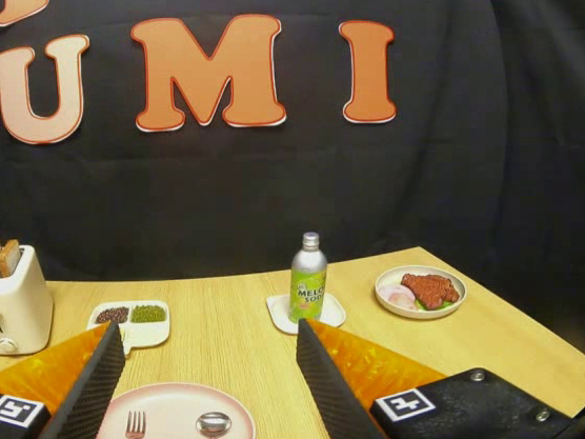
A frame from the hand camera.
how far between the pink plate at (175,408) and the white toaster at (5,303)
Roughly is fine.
312 millimetres
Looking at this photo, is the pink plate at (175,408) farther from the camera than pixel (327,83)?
Nope
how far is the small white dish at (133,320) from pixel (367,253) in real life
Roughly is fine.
654 millimetres
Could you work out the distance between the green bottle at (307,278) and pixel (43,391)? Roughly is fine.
500 millimetres
